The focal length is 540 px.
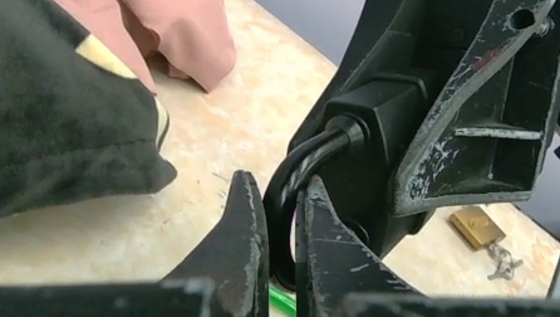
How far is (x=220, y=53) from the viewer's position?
2.061 ft

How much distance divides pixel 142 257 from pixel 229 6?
1.710 feet

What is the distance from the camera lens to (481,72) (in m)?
0.166

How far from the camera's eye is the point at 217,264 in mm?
87

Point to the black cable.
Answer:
[306,152]

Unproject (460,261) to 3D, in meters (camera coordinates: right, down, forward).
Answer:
(0.204, 0.115, 0.621)

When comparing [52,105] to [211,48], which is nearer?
[52,105]

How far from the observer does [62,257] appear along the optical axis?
411 mm

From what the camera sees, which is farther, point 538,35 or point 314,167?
point 538,35

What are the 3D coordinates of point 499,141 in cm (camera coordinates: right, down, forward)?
(7.9, -0.6, 19.4)

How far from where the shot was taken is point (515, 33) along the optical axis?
0.171 metres

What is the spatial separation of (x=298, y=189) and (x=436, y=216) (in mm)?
565

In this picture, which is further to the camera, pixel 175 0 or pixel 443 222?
pixel 443 222

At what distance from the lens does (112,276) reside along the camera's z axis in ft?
1.370

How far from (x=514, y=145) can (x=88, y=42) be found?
0.960 ft

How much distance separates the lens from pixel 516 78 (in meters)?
0.193

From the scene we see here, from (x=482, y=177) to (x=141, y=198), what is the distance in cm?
35.2

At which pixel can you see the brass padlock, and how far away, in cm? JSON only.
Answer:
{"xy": [473, 225], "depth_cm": 66.3}

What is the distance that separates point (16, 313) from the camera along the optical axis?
0.111 ft
